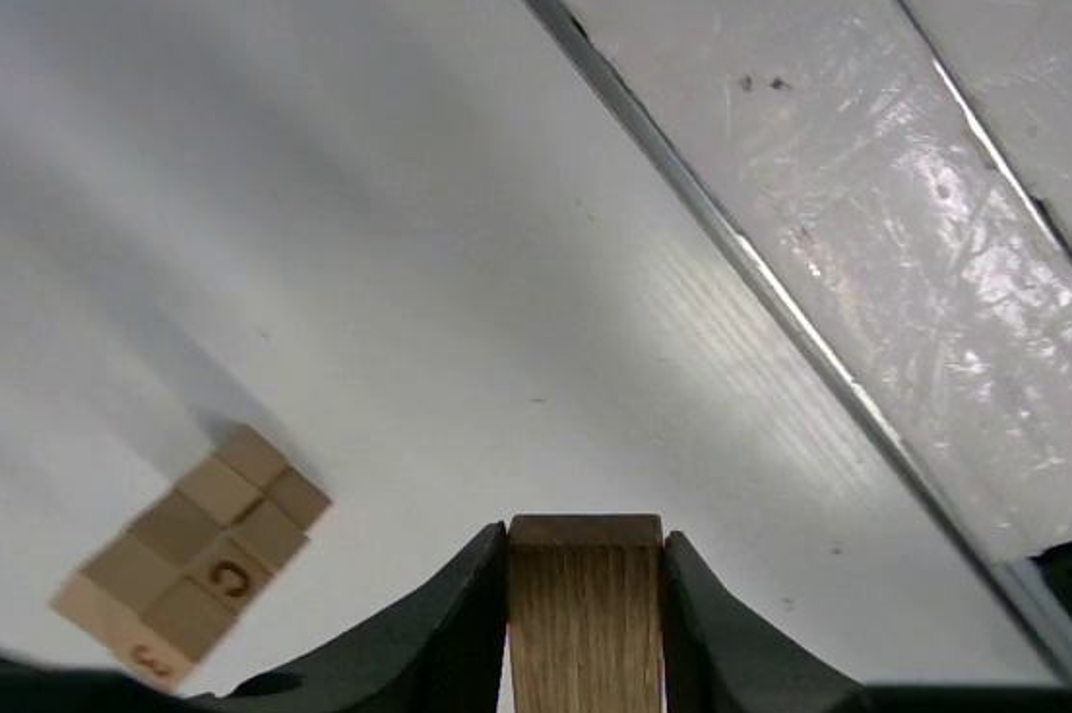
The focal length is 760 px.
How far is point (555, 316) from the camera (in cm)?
33.5
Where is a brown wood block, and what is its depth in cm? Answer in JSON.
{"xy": [227, 572], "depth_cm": 33.9}
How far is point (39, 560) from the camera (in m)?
0.471
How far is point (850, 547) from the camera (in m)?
0.369
